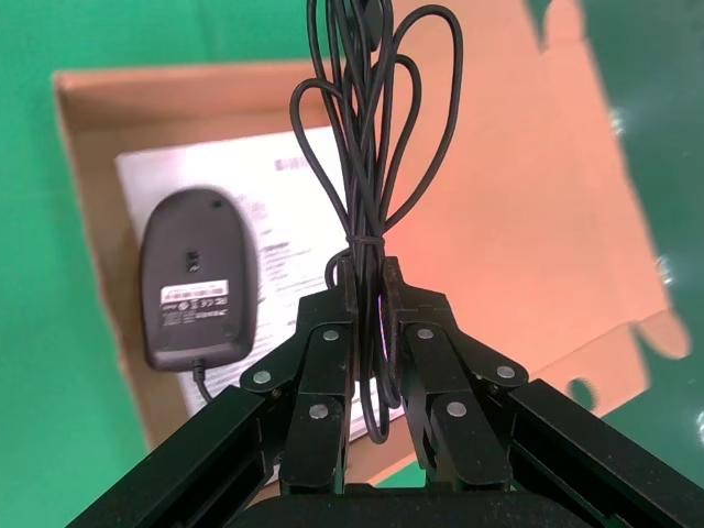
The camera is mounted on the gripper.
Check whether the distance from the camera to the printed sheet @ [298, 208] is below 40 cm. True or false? true
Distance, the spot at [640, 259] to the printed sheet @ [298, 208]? 29 cm
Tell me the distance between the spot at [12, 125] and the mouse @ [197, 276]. 13 cm
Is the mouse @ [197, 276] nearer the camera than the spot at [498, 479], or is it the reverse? the spot at [498, 479]
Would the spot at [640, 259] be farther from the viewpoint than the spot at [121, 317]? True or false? true
